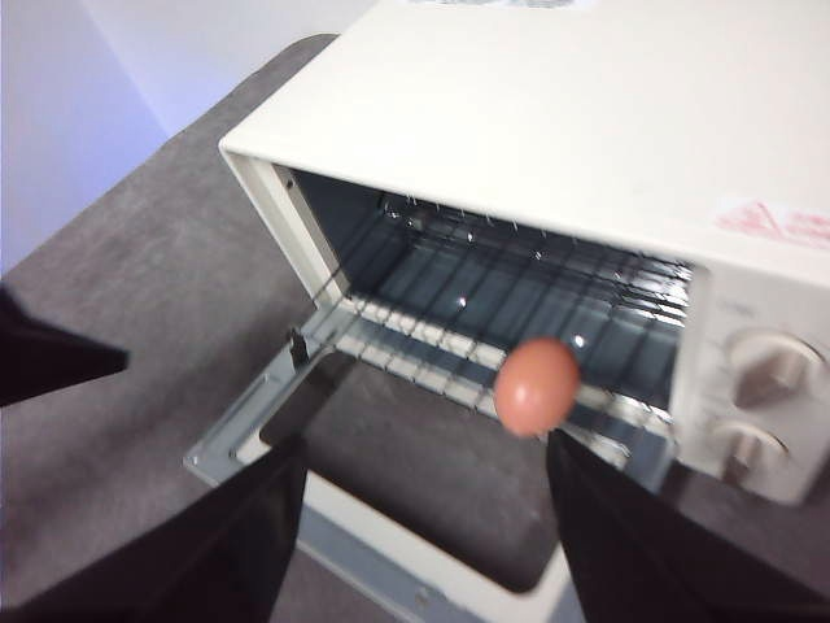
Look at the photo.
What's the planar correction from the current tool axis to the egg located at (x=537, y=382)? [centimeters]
6.4 cm right, 8.8 cm down

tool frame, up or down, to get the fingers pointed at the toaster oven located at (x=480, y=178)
up

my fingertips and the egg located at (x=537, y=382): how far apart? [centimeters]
22.2 cm

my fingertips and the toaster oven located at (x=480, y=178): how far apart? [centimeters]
18.4 cm

